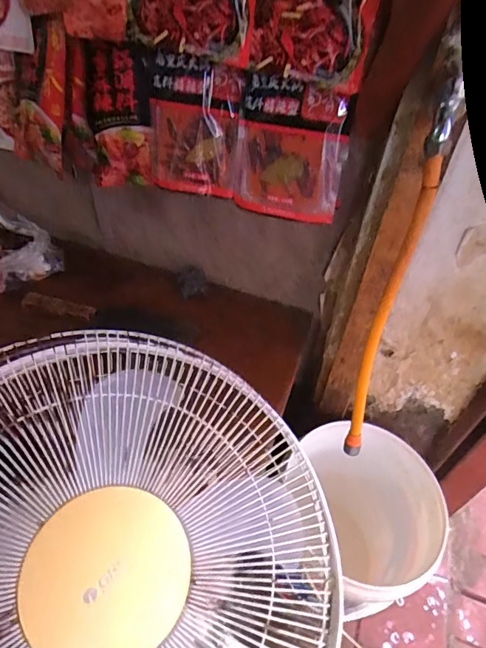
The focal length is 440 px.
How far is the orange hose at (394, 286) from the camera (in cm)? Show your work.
Edges: (435, 155), (345, 453)
Physical span ~ 36.6 cm
Span in the image = sqrt((435 - 345)**2 + (453 - 155)**2) = 311 px
Distance = focal length * physical span / span in the image = 440 * 36.6 / 311 = 51.8 cm
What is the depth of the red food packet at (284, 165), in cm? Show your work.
Edges: (234, 170), (342, 170)
Physical span ~ 16.4 cm
Span in the image = 342 - 234 = 108 px
Distance = focal length * physical span / span in the image = 440 * 16.4 / 108 = 66.8 cm
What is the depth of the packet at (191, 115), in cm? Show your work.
Edges: (196, 57), (197, 194)
Physical span ~ 21.3 cm
Span in the image = sqrt((197 - 196)**2 + (194 - 57)**2) = 137 px
Distance = focal length * physical span / span in the image = 440 * 21.3 / 137 = 68.4 cm
